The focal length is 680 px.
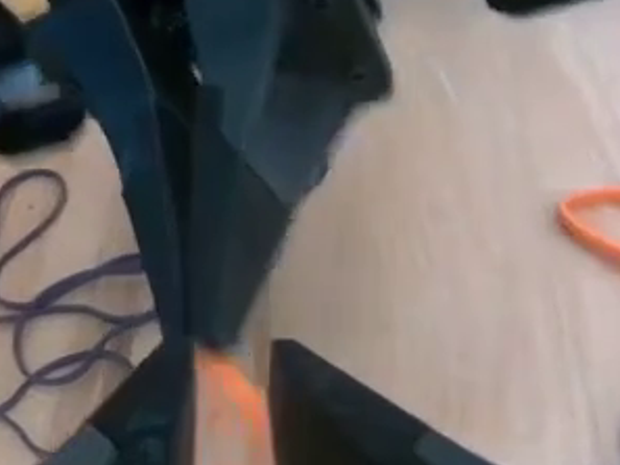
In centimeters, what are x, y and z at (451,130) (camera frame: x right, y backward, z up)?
(5.3, -27.8, 3.9)

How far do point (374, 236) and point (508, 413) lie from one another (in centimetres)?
7.4

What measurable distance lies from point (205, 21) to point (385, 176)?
0.472 feet

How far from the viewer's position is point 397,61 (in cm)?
30.8

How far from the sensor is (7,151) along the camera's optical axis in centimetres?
20.7

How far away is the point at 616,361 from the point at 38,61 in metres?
0.179

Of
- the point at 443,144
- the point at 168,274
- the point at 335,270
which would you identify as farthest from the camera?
the point at 443,144

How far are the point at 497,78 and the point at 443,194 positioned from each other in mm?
66

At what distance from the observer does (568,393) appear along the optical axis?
20.8cm

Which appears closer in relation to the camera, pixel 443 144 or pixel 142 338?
pixel 142 338

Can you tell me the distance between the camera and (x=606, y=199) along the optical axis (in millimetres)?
250

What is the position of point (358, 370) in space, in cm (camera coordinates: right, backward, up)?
(1.4, -21.8, -4.3)

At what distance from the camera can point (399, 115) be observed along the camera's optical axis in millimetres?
287

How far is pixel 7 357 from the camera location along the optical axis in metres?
0.229

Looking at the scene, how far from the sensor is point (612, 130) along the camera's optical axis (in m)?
0.270

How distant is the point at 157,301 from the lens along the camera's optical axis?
5.04 inches

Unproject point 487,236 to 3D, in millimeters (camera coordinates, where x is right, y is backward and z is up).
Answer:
(58, -245, -2)

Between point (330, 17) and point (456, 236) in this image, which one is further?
point (456, 236)

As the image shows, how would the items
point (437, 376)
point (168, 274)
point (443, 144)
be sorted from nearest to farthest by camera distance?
1. point (168, 274)
2. point (437, 376)
3. point (443, 144)

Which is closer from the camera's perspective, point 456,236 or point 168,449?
point 168,449

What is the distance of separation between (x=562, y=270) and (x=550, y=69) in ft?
0.321

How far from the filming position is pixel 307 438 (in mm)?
85

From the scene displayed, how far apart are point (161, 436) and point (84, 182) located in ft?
0.761
